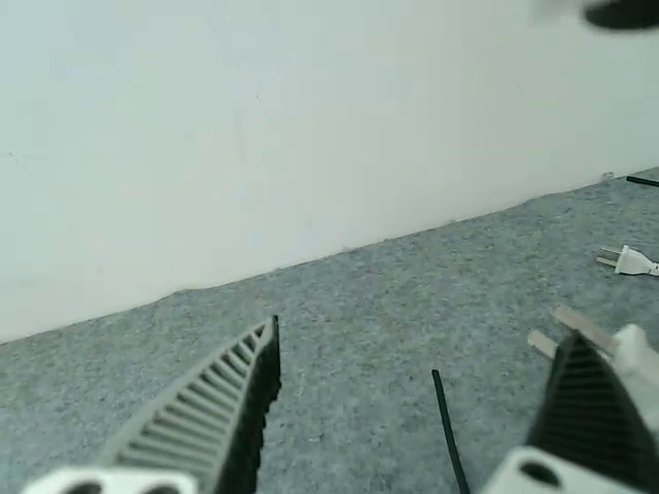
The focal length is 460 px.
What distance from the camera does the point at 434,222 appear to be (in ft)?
1.69

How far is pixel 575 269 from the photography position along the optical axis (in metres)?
0.41

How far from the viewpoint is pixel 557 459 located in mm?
79

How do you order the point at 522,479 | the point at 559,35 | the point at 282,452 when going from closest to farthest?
1. the point at 522,479
2. the point at 282,452
3. the point at 559,35

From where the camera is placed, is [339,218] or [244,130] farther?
[339,218]

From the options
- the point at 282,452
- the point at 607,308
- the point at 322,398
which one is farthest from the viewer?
the point at 607,308

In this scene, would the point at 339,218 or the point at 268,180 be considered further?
the point at 339,218

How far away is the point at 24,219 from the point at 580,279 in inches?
19.88

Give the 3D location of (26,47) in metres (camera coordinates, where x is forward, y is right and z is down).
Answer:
(0.372, -0.241, -0.160)

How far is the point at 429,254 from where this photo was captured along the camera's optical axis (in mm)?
474

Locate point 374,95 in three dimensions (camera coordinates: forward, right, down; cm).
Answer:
(43.6, 4.4, -14.3)

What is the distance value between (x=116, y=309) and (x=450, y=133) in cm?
39.2

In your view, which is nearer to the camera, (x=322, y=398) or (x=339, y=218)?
(x=322, y=398)

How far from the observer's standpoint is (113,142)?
417mm

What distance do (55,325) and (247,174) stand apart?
0.26m

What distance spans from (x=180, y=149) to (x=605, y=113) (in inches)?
17.13

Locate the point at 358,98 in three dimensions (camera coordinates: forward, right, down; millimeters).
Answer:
(436, 29, -140)

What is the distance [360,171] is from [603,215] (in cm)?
25.2

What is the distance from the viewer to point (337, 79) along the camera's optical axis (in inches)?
16.69

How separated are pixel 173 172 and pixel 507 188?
35.0 cm

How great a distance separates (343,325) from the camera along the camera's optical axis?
1.335 feet

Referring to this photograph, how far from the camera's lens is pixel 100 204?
0.44m

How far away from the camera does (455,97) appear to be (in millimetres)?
451
